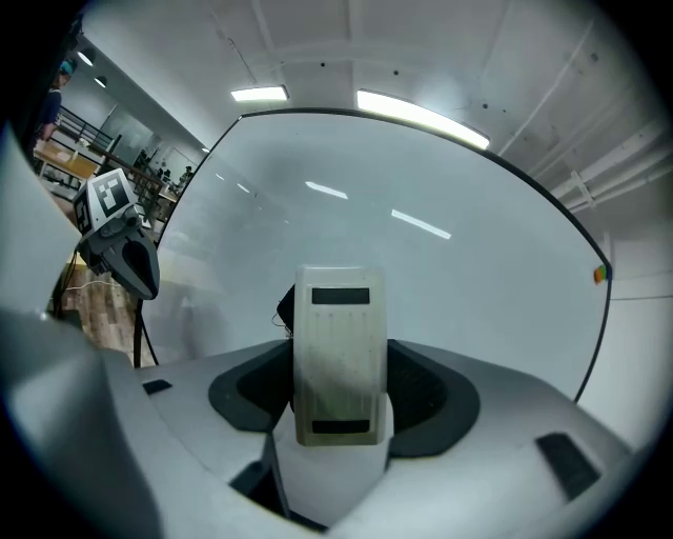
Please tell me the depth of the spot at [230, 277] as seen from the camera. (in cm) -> 25.9 cm
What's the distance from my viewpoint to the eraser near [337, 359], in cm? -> 7.7 cm
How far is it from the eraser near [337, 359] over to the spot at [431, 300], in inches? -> 6.1 in
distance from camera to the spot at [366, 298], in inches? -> 3.3 in
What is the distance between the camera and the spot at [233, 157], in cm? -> 34.9 cm
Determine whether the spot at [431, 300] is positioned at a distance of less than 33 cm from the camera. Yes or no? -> Yes
